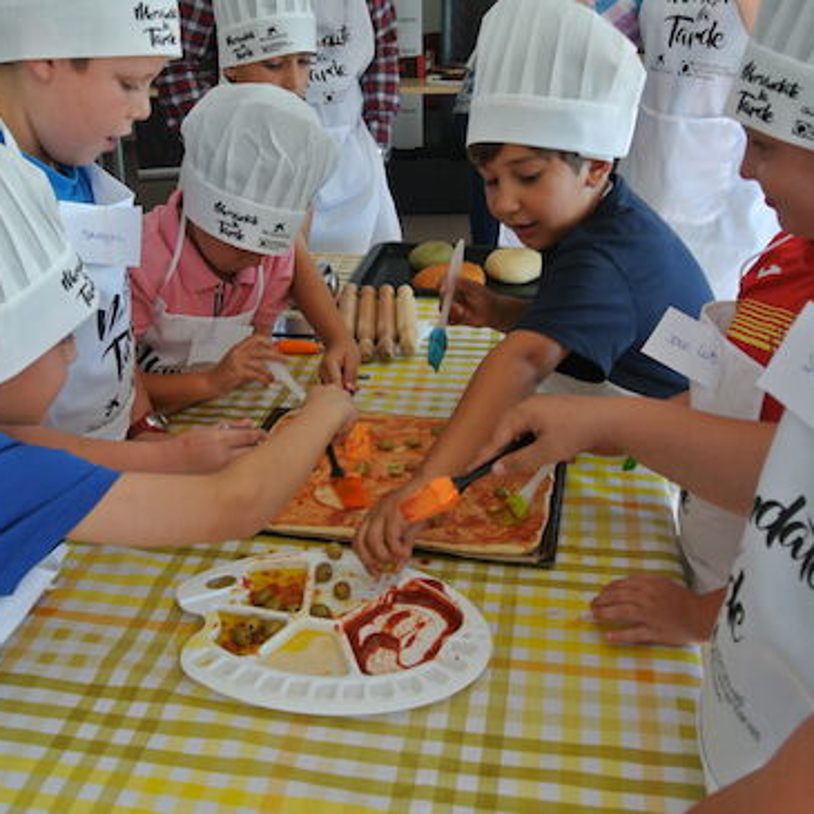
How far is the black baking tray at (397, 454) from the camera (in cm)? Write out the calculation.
Endpoints: (277, 517), (556, 551)
Physical span ≈ 33.8 cm
Span in the image = √((556 − 277)² + (551 − 517)²) = 281 px
Focal length ≈ 850 px
Depth = focal length × physical span ÷ span in the image = 850 × 33.8 ÷ 281 = 102.2 cm
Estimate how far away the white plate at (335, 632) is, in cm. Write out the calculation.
Endpoints: (181, 648), (494, 648)
Physical span ≈ 30.4 cm
Span in the image = 494 − 181 = 313 px
Depth = focal length × physical span ÷ span in the image = 850 × 30.4 ÷ 313 = 82.6 cm
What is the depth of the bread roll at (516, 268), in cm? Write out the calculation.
Endpoints: (484, 266), (541, 266)
Physical span ≈ 13.5 cm
Span in the image = 541 − 484 = 57 px
Depth = focal length × physical span ÷ span in the image = 850 × 13.5 ÷ 57 = 201.3 cm
